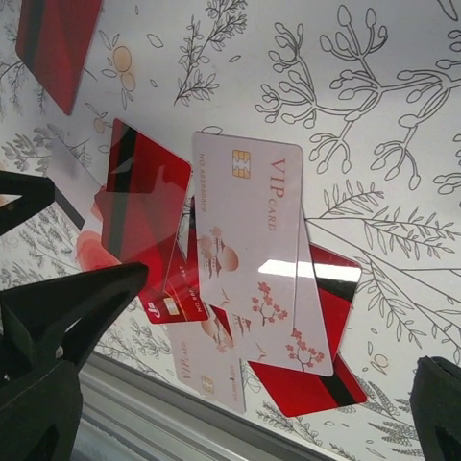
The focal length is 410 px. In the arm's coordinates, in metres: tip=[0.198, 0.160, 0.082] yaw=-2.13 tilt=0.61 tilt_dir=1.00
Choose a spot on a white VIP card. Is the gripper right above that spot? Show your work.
White VIP card: pixel (247, 168)
Where the gripper would land: (373, 252)
Offset right in the image ≈ -0.055 m
Offset up in the image ≈ 0.024 m
Image right, in the arm's axes = (cos(yaw), sin(yaw)) = (cos(-2.13), sin(-2.13)) = (-0.531, -0.848)
Image up, in the arm's axes = (-sin(yaw), cos(yaw)) = (0.848, -0.531)
Move = offset right × image right + offset up × image up = -0.055 × (-0.531, -0.848) + 0.024 × (0.848, -0.531) = (0.050, 0.034) m
New position = tip + move = (0.198, 0.160) + (0.050, 0.034) = (0.248, 0.194) m
Length of the move = √(0.050² + 0.034²) = 0.060 m
Lined up (within 0.02 m)? 0.060 ≥ 0.02, so no
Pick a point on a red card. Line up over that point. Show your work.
Red card: pixel (58, 21)
Where the gripper would land: (373, 252)
Offset right in the image ≈ -0.171 m
Offset up in the image ≈ 0.084 m
Image right, in the arm's axes = (cos(yaw), sin(yaw)) = (cos(-2.13), sin(-2.13)) = (-0.531, -0.848)
Image up, in the arm's axes = (-sin(yaw), cos(yaw)) = (0.848, -0.531)
Move = offset right × image right + offset up × image up = -0.171 × (-0.531, -0.848) + 0.084 × (0.848, -0.531) = (0.162, 0.100) m
New position = tip + move = (0.198, 0.160) + (0.162, 0.100) = (0.360, 0.260) m
Length of the move = √(0.162² + 0.100²) = 0.190 m
Lined up already (within 0.02 m)? 0.190 ≥ 0.02, so no
